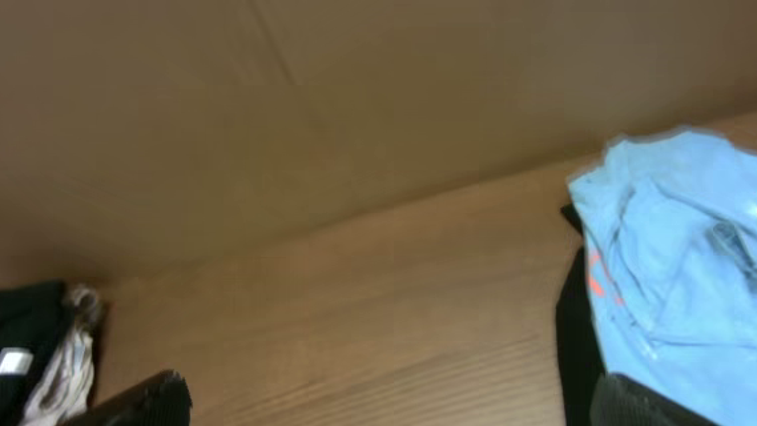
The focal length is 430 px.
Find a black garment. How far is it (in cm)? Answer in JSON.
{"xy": [19, 318], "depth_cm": 60.8}
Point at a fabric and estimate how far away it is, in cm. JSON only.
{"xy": [700, 212], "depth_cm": 49.2}
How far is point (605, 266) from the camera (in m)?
0.489
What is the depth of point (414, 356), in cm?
51.1
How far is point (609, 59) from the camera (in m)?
0.517
